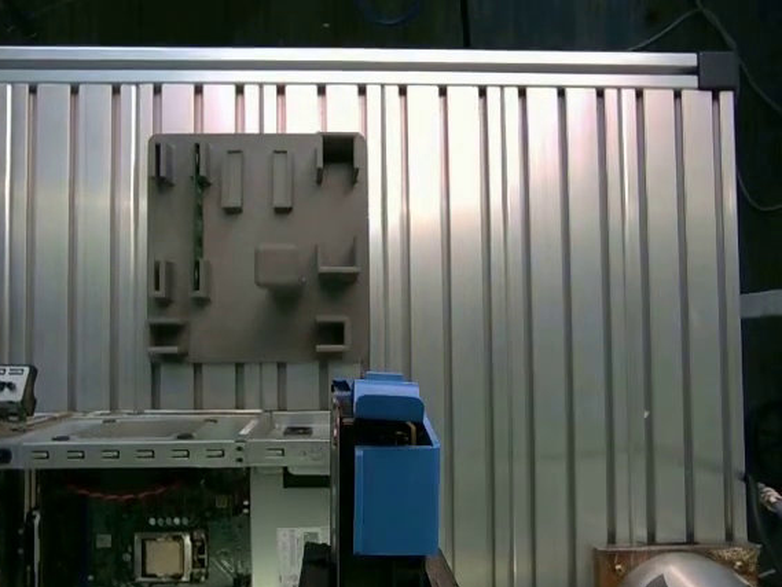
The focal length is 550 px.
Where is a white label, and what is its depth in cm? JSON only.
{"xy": [292, 536], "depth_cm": 35.8}
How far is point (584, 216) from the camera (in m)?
0.534
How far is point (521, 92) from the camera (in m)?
0.539
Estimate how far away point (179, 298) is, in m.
0.506
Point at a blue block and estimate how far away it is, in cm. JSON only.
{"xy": [395, 477], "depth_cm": 12.0}
